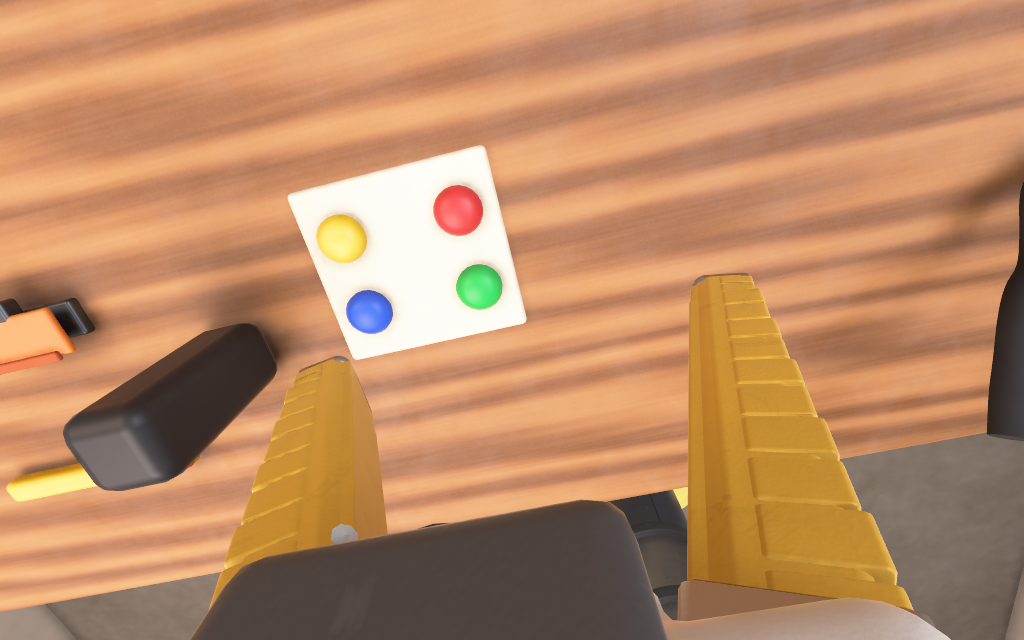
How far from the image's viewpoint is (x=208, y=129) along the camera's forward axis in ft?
1.04

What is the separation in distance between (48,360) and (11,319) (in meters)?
0.04

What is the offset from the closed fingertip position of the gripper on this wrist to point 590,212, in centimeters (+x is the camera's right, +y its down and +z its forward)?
(5.4, -9.1, 17.0)

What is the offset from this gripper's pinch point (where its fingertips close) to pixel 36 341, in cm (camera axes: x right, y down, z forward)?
(-36.7, 0.5, 18.1)

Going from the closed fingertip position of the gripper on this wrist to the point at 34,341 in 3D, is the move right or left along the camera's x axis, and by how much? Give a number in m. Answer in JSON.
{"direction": "left", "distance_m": 0.368}

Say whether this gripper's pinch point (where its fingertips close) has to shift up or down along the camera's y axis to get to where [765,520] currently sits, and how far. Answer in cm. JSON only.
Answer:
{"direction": "down", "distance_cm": 1.7}

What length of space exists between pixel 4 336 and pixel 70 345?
46 mm

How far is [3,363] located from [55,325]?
0.06 meters

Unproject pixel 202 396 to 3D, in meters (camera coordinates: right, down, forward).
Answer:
(-0.197, 0.049, 0.292)

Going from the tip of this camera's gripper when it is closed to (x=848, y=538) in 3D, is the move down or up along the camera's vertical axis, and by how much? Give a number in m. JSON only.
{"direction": "down", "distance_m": 0.017}

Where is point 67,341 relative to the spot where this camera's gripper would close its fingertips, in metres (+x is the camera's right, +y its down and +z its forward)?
(-0.345, 0.005, 0.183)

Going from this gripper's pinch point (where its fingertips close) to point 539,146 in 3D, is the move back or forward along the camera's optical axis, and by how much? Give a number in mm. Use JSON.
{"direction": "forward", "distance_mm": 153}

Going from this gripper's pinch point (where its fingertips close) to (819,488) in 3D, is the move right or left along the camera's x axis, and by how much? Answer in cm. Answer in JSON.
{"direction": "right", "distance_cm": 4.1}

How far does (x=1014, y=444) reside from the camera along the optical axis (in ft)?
4.30

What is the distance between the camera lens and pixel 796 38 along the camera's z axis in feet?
0.98

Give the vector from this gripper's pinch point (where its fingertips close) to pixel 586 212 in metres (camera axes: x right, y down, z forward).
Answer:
(0.051, -0.091, 0.170)

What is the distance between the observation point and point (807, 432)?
0.08 metres

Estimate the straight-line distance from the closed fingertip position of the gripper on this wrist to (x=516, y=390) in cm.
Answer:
23.3

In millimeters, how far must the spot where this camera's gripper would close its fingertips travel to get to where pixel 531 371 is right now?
224

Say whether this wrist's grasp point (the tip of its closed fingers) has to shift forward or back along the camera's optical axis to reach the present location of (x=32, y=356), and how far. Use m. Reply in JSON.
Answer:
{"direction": "forward", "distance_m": 0.185}
